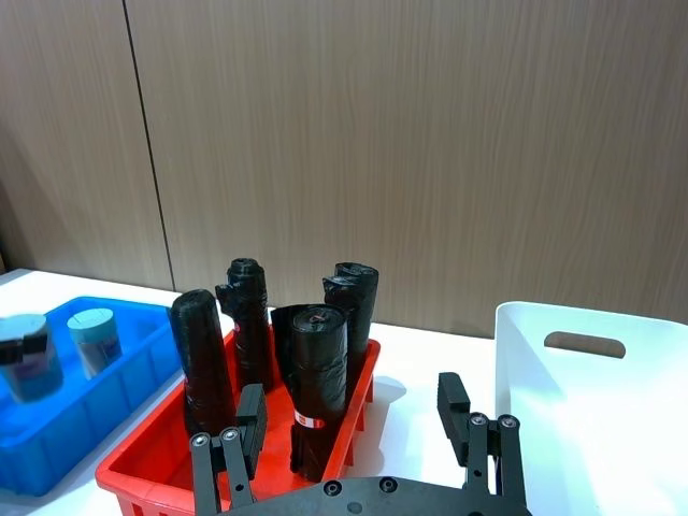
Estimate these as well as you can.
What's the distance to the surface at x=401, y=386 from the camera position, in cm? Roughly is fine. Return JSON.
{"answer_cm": 52}
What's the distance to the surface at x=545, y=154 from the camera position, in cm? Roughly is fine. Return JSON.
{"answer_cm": 50}
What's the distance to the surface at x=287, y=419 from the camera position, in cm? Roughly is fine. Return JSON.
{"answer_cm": 46}
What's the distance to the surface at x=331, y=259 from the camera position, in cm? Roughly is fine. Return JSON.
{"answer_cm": 64}
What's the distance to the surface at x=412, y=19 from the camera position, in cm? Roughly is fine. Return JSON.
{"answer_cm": 50}
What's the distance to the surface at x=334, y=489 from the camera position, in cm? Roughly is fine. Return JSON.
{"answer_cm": 11}
